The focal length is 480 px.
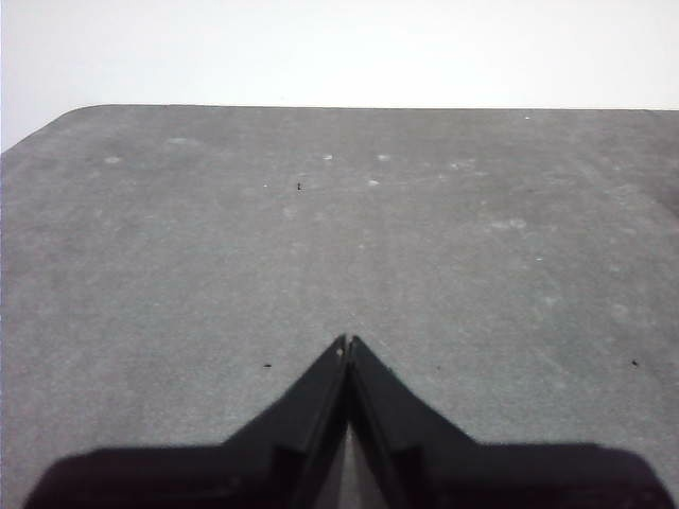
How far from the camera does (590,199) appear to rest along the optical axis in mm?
467

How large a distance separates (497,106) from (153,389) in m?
0.626

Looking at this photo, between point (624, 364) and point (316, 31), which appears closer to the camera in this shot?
point (624, 364)

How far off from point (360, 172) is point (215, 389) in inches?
12.29

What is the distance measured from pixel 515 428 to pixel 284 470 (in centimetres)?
21.8

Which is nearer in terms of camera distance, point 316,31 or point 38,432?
point 38,432

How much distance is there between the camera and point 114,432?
24.1cm

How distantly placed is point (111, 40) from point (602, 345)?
68.0cm

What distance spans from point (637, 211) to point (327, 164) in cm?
30.8

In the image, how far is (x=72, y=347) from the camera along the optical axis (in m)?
0.289

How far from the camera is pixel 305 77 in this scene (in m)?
0.681

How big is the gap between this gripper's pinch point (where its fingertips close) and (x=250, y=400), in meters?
0.145

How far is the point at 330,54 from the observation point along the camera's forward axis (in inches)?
26.17

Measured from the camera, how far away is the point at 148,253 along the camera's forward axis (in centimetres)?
37.6

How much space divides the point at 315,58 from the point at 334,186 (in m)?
0.273

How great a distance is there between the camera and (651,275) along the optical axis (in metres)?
0.363

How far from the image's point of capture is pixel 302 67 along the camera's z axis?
67.4 centimetres

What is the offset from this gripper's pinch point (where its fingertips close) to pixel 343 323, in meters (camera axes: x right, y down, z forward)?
(-0.003, 0.018, 0.179)

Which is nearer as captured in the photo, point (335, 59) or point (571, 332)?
point (571, 332)

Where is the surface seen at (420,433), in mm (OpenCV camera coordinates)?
(12, 30, 82)

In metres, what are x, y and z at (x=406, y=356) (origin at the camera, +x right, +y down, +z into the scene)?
(0.035, 0.061, 0.288)

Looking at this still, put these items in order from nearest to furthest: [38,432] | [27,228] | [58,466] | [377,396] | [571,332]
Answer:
[58,466] → [377,396] → [38,432] → [571,332] → [27,228]

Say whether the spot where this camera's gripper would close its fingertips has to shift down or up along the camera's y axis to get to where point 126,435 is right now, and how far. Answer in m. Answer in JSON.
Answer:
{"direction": "down", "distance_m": 0.062}

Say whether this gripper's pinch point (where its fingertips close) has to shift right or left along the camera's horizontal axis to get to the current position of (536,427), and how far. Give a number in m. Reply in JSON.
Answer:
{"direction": "right", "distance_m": 0.097}

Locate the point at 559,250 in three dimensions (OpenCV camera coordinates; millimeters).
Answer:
(171, -4, 390)

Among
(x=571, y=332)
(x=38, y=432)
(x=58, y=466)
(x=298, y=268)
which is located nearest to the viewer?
(x=58, y=466)

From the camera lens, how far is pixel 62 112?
699 mm
